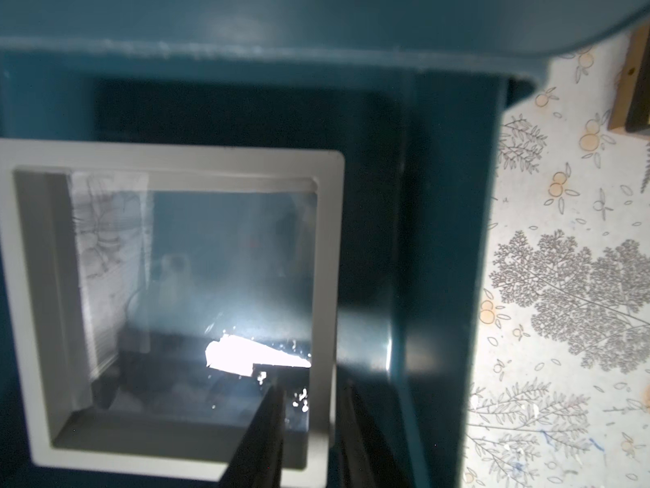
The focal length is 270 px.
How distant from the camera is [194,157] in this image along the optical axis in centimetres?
8.3

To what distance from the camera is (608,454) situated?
21.6 centimetres

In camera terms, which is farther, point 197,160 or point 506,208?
point 506,208

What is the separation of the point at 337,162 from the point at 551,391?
9.55 inches

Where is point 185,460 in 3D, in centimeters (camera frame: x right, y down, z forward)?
(-5.4, 7.7, 10.2)

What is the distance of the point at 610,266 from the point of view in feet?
0.675

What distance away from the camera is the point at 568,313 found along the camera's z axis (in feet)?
0.681

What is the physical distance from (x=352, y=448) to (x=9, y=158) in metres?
0.131

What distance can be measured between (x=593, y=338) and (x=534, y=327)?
0.142ft

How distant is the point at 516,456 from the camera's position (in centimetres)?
21.5

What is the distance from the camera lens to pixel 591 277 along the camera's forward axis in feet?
0.676

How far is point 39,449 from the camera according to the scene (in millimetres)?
96

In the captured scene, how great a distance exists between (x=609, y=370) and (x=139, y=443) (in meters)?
0.302

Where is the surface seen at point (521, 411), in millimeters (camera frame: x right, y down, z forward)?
(147, 117, 213)

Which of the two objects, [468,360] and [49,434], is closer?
[468,360]

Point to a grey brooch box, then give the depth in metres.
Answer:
(31,295), 0.089 metres

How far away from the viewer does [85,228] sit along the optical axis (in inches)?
4.00

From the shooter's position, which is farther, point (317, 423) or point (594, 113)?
point (594, 113)
